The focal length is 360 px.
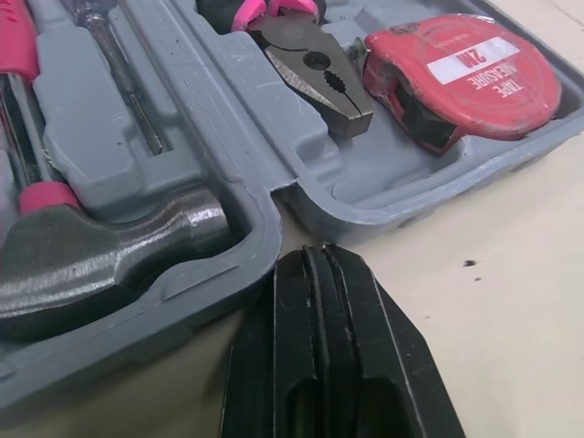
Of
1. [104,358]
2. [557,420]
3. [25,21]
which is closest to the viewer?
[104,358]

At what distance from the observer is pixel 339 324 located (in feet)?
0.213

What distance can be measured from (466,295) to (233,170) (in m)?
0.073

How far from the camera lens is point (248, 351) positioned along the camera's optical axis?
6.5cm

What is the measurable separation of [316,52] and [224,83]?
35 millimetres

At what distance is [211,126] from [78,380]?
0.213 ft

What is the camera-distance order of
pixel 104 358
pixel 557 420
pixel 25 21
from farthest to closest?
1. pixel 25 21
2. pixel 557 420
3. pixel 104 358

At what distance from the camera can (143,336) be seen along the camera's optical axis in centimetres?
6.5

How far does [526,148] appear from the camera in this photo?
4.18 inches

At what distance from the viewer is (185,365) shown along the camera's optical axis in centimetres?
8.2

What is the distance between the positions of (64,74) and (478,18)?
14.2cm

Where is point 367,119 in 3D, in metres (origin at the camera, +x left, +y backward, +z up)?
(-0.022, -0.109, 0.029)

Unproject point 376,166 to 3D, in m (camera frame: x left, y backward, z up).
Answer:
(-0.025, -0.110, 0.015)

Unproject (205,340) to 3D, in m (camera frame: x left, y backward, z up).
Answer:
(0.021, -0.084, -0.030)

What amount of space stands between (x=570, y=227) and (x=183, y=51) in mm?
139

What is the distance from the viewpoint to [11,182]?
83 millimetres

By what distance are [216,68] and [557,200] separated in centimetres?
12.4

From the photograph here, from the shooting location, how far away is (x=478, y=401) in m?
0.086

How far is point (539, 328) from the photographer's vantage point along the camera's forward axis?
0.324 ft

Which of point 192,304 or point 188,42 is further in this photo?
point 188,42

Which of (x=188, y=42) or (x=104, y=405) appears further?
(x=188, y=42)

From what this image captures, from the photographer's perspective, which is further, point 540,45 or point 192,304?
point 540,45

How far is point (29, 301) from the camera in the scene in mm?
68
